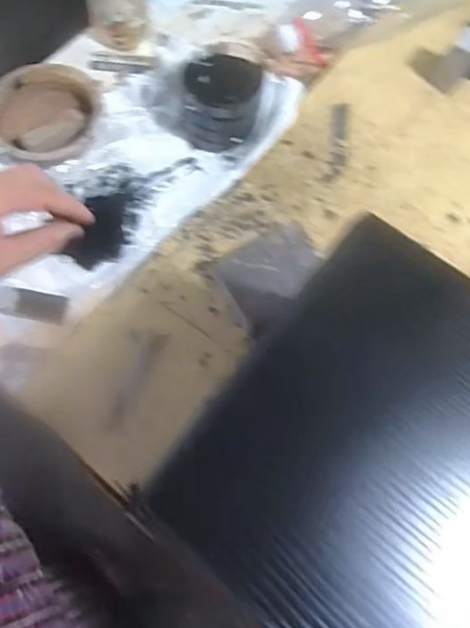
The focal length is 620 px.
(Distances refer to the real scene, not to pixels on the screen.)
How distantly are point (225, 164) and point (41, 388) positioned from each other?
0.312m

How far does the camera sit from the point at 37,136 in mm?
647

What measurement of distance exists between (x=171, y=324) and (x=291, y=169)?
22.0 centimetres

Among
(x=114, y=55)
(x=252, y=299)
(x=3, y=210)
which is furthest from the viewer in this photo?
(x=114, y=55)

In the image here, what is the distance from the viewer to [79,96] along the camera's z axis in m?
0.690

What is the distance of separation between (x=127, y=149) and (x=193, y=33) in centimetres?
21.6

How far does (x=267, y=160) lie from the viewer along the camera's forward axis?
679mm

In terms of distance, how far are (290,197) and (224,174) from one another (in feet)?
0.249

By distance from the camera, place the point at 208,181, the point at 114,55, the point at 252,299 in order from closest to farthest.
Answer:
1. the point at 252,299
2. the point at 208,181
3. the point at 114,55

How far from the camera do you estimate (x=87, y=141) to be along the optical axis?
0.650 metres

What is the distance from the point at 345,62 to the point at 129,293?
394 mm

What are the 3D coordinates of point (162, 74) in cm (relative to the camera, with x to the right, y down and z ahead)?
(-8.7, -29.3, 72.2)

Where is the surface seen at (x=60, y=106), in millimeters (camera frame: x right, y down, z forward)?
(-207, -247, 696)

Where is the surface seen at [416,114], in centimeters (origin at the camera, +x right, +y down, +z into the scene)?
(21.1, -23.4, 72.5)

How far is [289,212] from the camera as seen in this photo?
659 mm

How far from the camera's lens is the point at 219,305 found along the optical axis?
615 millimetres

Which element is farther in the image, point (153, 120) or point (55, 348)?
point (153, 120)

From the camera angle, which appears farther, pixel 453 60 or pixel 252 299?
pixel 453 60

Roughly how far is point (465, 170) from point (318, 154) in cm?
15.8

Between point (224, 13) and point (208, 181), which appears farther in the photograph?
point (224, 13)

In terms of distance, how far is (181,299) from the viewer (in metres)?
0.614

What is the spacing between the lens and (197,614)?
1355mm

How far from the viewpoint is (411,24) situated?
2.484ft
